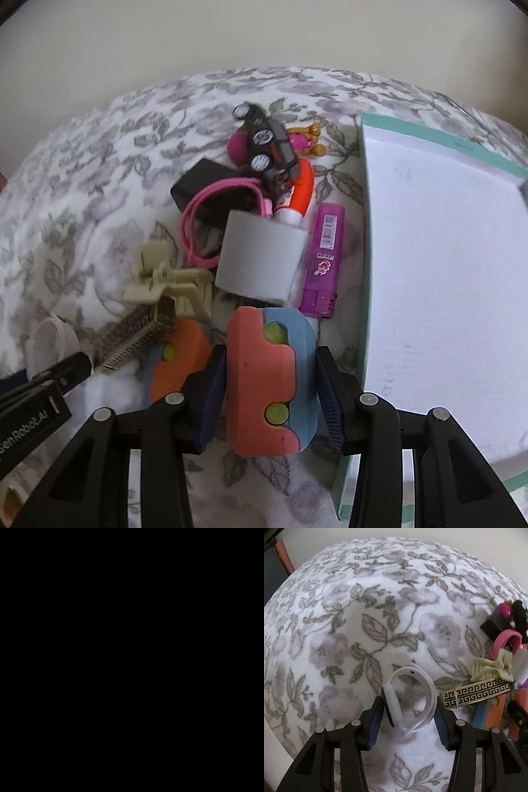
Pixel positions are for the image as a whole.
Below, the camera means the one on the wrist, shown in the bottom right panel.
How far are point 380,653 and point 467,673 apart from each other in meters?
0.114

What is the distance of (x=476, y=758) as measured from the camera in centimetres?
9.8

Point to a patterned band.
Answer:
[474, 693]

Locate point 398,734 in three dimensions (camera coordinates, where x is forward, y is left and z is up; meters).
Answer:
(0.122, -0.002, -0.083)

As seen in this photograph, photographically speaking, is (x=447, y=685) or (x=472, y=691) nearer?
(x=472, y=691)

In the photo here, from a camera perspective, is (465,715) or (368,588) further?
(368,588)

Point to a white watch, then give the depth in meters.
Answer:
[410, 700], 0.134 meters

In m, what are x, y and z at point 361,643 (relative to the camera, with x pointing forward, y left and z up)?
(0.160, 0.046, 0.021)

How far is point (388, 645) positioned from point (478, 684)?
0.116 m

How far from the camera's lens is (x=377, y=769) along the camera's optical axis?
10.7 centimetres

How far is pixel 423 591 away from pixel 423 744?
228mm

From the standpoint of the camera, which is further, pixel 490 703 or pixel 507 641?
pixel 507 641

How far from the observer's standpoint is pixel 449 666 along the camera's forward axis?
144mm

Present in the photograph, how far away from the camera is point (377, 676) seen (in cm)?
14.5

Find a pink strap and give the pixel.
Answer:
[505, 640]

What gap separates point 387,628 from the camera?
0.166 meters

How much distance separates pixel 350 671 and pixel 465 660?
14.8cm

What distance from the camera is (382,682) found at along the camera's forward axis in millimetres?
143

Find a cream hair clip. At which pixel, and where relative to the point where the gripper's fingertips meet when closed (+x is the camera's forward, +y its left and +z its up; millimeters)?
(491, 670), offset (-24, -91, 33)

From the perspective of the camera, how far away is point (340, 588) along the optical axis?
20.6cm

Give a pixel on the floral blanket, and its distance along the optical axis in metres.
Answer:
(346, 619), 0.176 metres

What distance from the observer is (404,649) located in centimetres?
15.4
